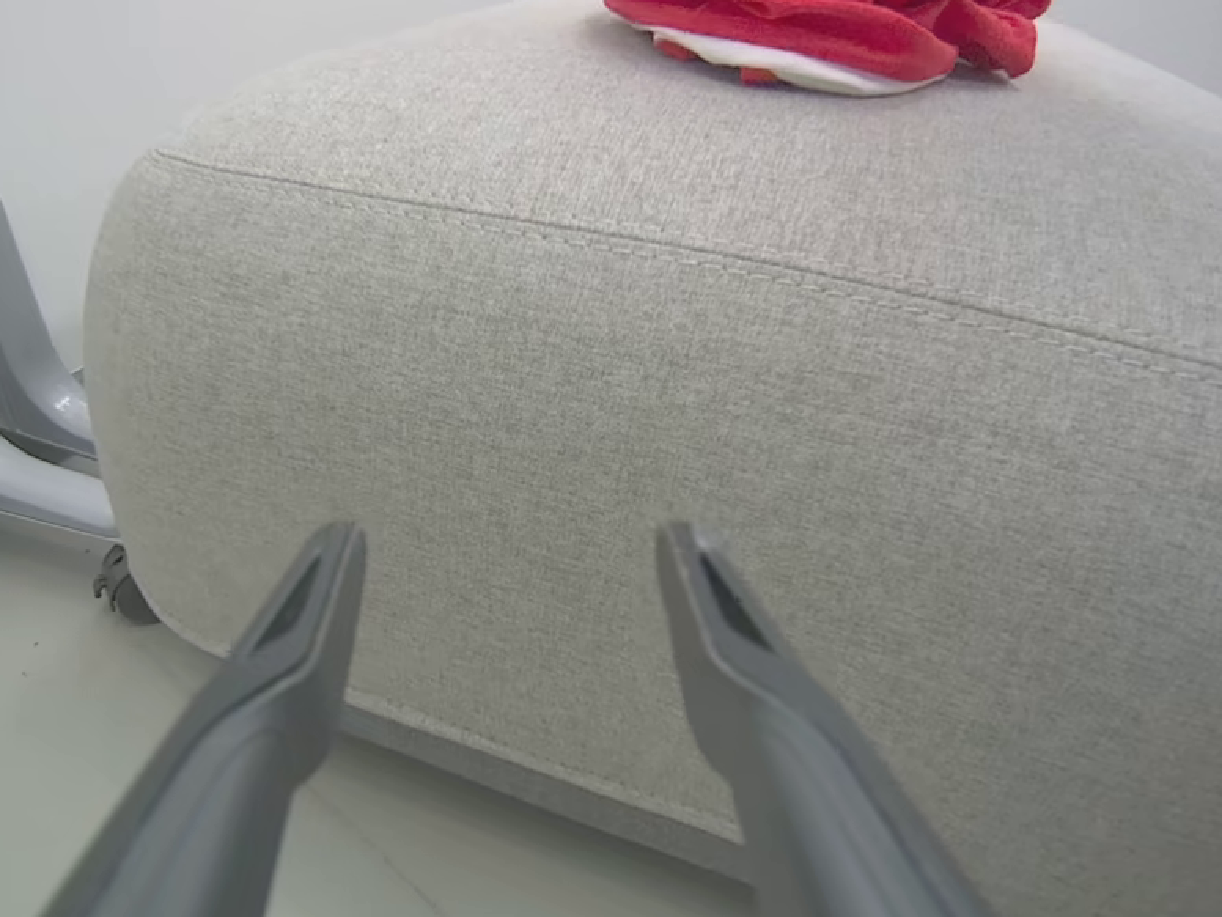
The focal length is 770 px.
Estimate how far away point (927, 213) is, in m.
0.221
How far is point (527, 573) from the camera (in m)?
0.267
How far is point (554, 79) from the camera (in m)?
0.282
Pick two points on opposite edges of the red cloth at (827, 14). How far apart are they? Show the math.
Physical size: about 17.1 cm
Edge pixels: (618, 14), (1038, 14)
Size in the image = 1038 - 618 = 420 px
